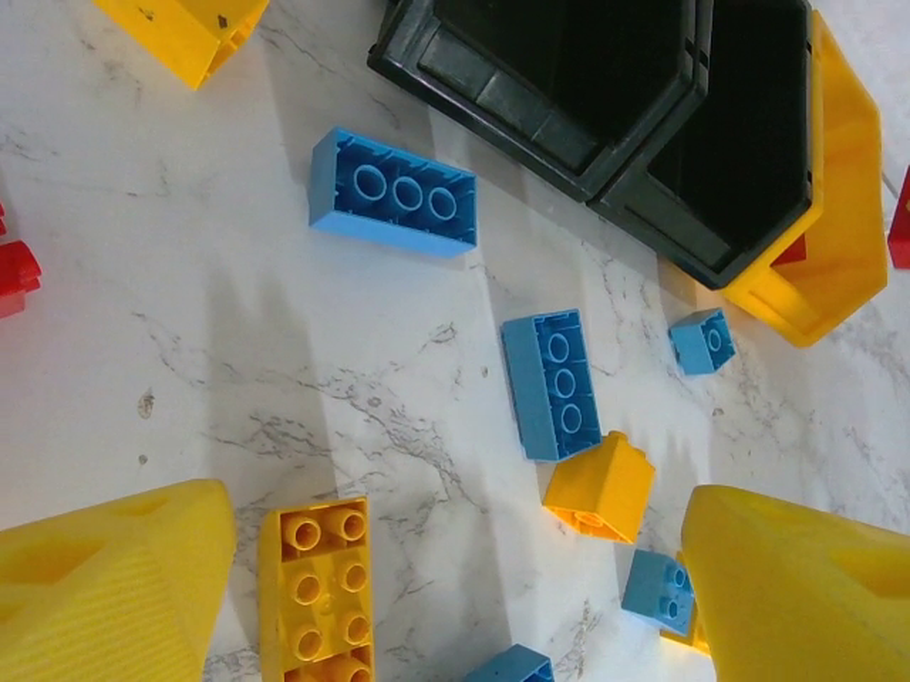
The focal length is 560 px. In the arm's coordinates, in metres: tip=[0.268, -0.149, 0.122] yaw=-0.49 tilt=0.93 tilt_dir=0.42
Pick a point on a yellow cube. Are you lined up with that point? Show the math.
Yellow cube: pixel (191, 34)
Going straight down, the gripper lands at: (243, 472)
Gap right in the image ≈ -0.033 m
Gap up in the image ≈ 0.130 m
Image right, in the arm's axes = (cos(yaw), sin(yaw)) = (cos(-0.49), sin(-0.49)) = (0.882, -0.471)
Image up, in the arm's axes = (-sin(yaw), cos(yaw)) = (0.471, 0.882)
Move = gap right * image right + gap up * image up = -0.033 * (0.882, -0.471) + 0.130 * (0.471, 0.882) = (0.032, 0.130) m
Target = tip + move = (0.268, -0.149) + (0.032, 0.130) = (0.300, -0.019) m
Length of the move = sqrt(0.032^2 + 0.130^2) = 0.134 m
Lined up (within 0.02 m)? 0.134 >= 0.02, so no
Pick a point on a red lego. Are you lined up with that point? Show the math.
Red lego: pixel (26, 280)
Going straight down, the gripper lands at: (243, 472)
Gap right in the image ≈ -0.063 m
Gap up in the image ≈ 0.048 m
Image right, in the arm's axes = (cos(yaw), sin(yaw)) = (cos(-0.49), sin(-0.49)) = (0.882, -0.471)
Image up, in the arm's axes = (-sin(yaw), cos(yaw)) = (0.471, 0.882)
Move = gap right * image right + gap up * image up = -0.063 * (0.882, -0.471) + 0.048 * (0.471, 0.882) = (-0.033, 0.072) m
Target = tip + move = (0.268, -0.149) + (-0.033, 0.072) = (0.235, -0.077) m
Length of the move = sqrt((-0.033)^2 + 0.072^2) = 0.079 m
Lined up (within 0.02 m)? 0.079 >= 0.02, so no
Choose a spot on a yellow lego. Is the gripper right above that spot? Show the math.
Yellow lego: pixel (599, 490)
Going straight down, the gripper lands at: (243, 472)
Gap right in the image ≈ 0.144 m
Gap up in the image ≈ -0.011 m
Image right, in the arm's axes = (cos(yaw), sin(yaw)) = (cos(-0.49), sin(-0.49)) = (0.882, -0.471)
Image up, in the arm's axes = (-sin(yaw), cos(yaw)) = (0.471, 0.882)
Move = gap right * image right + gap up * image up = 0.144 * (0.882, -0.471) + (-0.011) * (0.471, 0.882) = (0.122, -0.078) m
Target = tip + move = (0.268, -0.149) + (0.122, -0.078) = (0.390, -0.227) m
Length of the move = sqrt(0.122^2 + (-0.078)^2) = 0.145 m
Lined up (within 0.02 m)? 0.145 >= 0.02, so no
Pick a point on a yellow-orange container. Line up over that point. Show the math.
Yellow-orange container: pixel (804, 297)
Going straight down, the gripper lands at: (243, 472)
Gap right in the image ≈ 0.340 m
Gap up in the image ≈ 0.104 m
Image right, in the arm's axes = (cos(yaw), sin(yaw)) = (cos(-0.49), sin(-0.49)) = (0.882, -0.471)
Image up, in the arm's axes = (-sin(yaw), cos(yaw)) = (0.471, 0.882)
Move = gap right * image right + gap up * image up = 0.340 * (0.882, -0.471) + 0.104 * (0.471, 0.882) = (0.349, -0.068) m
Target = tip + move = (0.268, -0.149) + (0.349, -0.068) = (0.617, -0.217) m
Length of the move = sqrt(0.349^2 + (-0.068)^2) = 0.356 m
Lined up already (within 0.02 m)? 0.356 >= 0.02, so no
